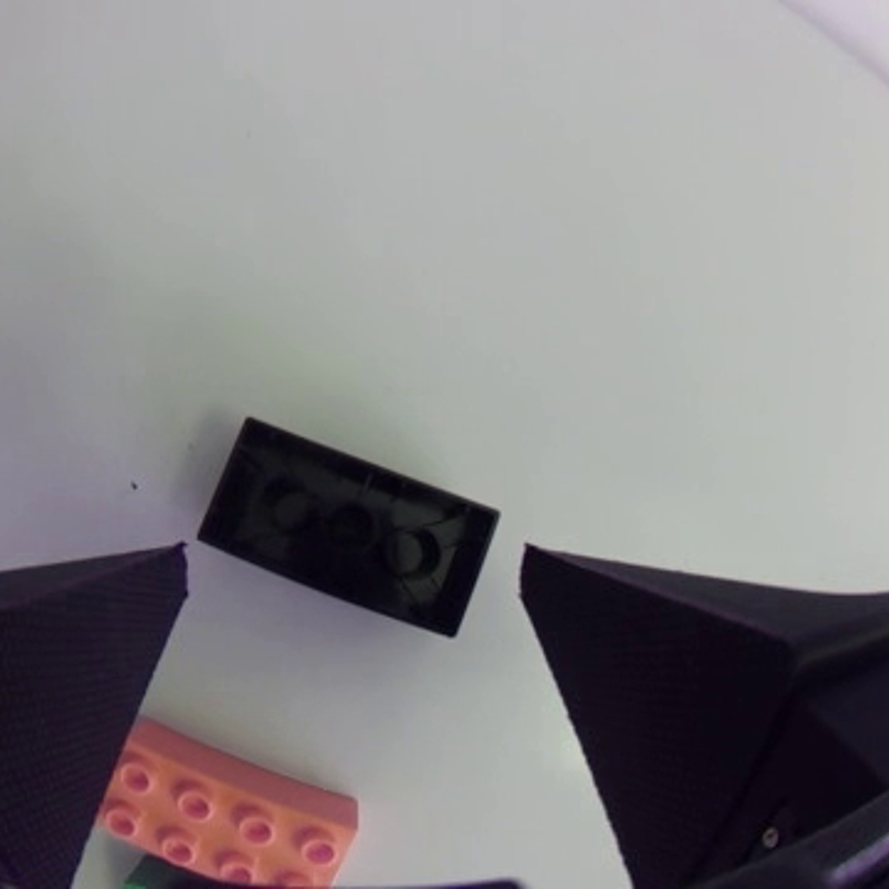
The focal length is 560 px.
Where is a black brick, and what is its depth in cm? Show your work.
Position in the image: (346, 524)
Edge pixels: (220, 479), (478, 578)
Size in the image = sqrt((478 - 220)^2 + (578 - 479)^2) = 276 px
Actual size: about 6.4 cm
Distance from the camera = focal length * actual size / size in the image = 560 * 6.4 / 276 = 13.0 cm
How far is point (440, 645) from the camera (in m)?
0.140
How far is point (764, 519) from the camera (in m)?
0.148
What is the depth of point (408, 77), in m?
0.185
